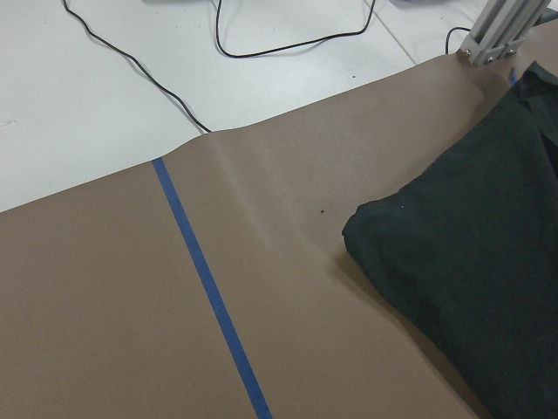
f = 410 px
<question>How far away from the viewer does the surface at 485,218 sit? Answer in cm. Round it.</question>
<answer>approx. 38 cm</answer>
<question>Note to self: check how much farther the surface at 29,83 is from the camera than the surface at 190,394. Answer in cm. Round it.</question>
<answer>approx. 24 cm</answer>
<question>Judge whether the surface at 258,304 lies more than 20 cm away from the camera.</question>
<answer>yes</answer>
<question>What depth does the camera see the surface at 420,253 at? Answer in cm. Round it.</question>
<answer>approx. 36 cm</answer>
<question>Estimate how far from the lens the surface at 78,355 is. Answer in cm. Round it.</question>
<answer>approx. 31 cm</answer>
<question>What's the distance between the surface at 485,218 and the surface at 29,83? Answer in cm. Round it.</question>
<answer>approx. 59 cm</answer>
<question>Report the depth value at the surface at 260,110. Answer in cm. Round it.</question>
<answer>approx. 56 cm</answer>
